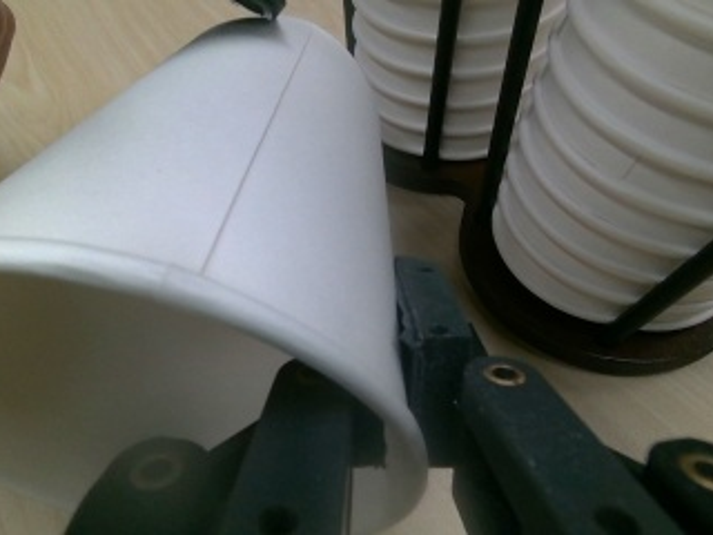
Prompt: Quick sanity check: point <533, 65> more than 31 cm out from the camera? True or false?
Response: false

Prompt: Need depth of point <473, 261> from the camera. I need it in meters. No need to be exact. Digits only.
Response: 0.19

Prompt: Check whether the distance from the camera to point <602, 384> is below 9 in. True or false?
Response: true

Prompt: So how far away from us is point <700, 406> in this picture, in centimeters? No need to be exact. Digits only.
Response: 17

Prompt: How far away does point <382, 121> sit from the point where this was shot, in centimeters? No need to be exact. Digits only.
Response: 22

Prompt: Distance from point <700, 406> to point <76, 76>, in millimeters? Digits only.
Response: 359

